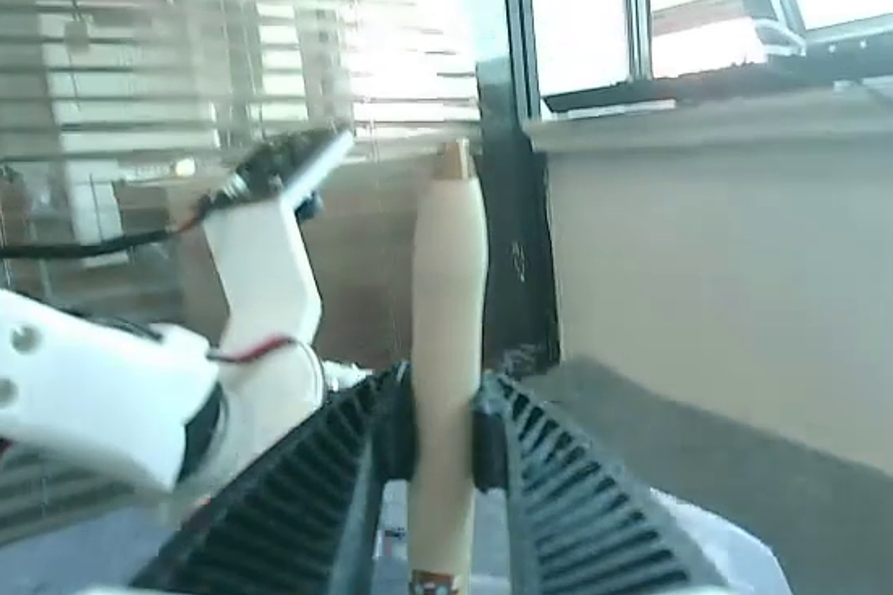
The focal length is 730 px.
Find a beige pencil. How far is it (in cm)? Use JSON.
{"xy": [442, 343], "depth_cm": 11.7}
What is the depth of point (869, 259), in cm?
54.2
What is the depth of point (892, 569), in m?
0.45
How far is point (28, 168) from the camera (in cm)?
59.9
